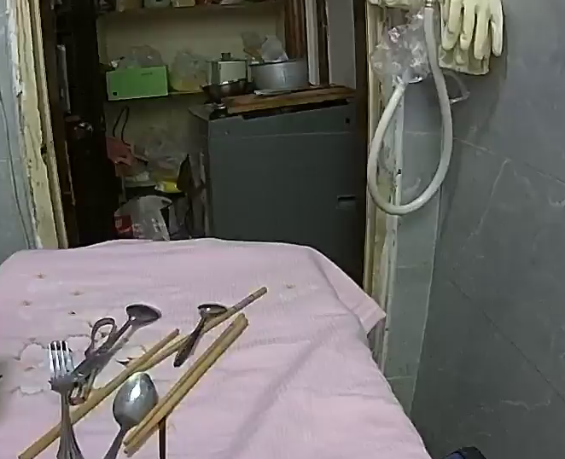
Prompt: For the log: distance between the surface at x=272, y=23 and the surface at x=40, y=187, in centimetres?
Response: About 157 centimetres.

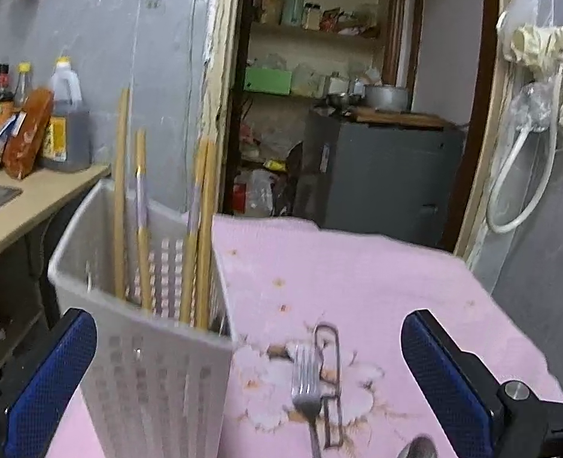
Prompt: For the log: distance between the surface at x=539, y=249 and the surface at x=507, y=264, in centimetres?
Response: About 14 centimetres.

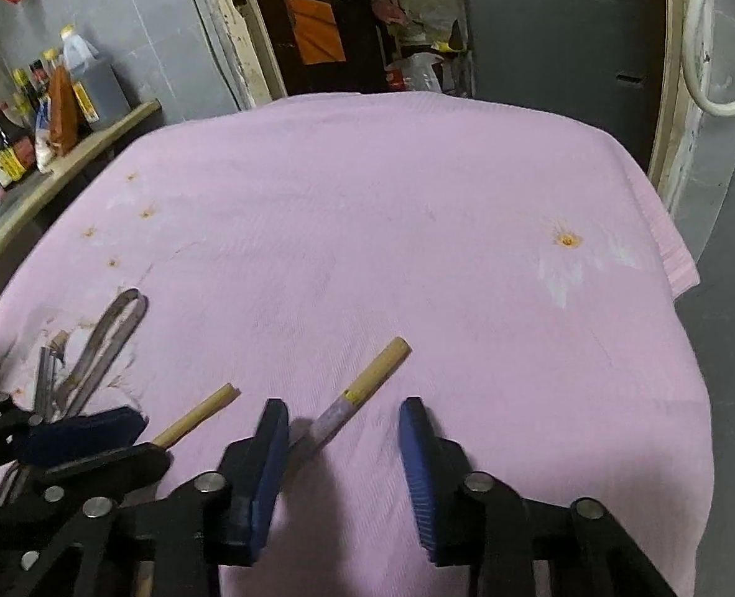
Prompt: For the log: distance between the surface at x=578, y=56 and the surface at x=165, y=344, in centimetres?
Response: About 96 centimetres.

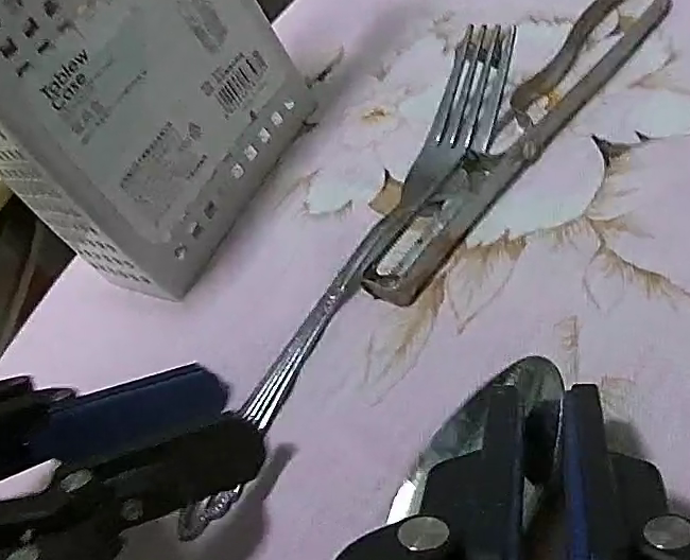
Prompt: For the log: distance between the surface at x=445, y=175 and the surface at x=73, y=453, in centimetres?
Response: About 14 centimetres.

